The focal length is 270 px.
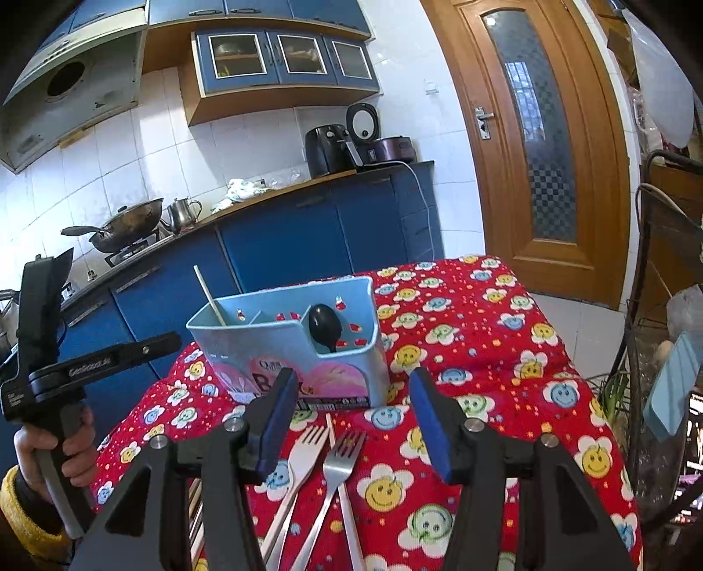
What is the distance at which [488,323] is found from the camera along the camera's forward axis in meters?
0.29

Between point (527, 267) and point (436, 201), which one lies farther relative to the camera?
point (436, 201)

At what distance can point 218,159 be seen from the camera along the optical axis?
1.06 m

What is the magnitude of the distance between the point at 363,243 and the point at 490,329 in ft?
3.00

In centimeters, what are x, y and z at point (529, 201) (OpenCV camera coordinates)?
(88.9, -52.3, 107.1)

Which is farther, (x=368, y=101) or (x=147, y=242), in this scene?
(x=368, y=101)

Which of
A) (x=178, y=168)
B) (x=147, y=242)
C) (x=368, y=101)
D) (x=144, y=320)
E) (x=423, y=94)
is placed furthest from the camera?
(x=368, y=101)

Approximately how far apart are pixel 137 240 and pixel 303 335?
92.4 centimetres

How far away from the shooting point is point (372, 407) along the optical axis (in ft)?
0.79

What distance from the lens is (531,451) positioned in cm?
6.1

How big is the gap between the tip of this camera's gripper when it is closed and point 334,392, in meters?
0.11

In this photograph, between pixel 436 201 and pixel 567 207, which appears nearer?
pixel 567 207

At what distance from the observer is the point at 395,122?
1.36 meters

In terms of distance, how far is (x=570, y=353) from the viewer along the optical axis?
0.85m

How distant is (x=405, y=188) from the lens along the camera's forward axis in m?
1.26

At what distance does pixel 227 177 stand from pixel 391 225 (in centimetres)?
84.7

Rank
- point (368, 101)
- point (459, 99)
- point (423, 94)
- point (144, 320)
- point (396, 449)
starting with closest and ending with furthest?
point (396, 449)
point (144, 320)
point (459, 99)
point (423, 94)
point (368, 101)

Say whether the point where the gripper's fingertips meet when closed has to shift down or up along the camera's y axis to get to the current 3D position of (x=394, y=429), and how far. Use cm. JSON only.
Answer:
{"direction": "down", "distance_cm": 6.6}

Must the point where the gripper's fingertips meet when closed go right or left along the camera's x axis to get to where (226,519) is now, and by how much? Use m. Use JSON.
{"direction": "left", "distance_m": 0.028}

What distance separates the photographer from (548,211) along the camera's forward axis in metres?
1.03

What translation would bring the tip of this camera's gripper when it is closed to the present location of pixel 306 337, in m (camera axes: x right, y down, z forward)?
(-0.036, -0.011, 0.075)

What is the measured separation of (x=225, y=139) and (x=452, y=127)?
119.1cm

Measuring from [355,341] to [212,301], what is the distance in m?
0.17

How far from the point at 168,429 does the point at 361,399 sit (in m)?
0.25

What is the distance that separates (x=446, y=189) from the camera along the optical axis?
1.40 meters

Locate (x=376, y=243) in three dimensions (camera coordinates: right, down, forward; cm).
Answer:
(10.8, -27.9, 119.4)

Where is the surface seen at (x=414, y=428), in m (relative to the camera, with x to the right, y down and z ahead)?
(0.050, 0.100, 0.199)
